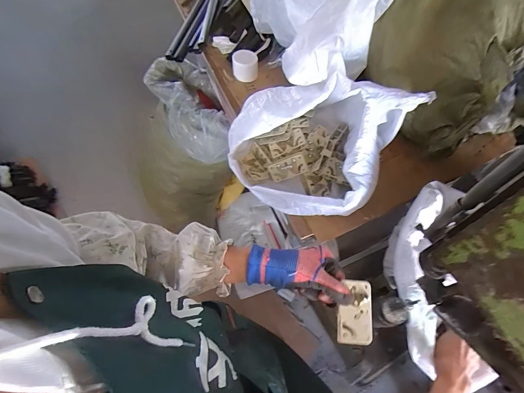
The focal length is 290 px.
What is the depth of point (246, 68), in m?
0.74
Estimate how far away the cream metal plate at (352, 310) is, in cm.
38.1
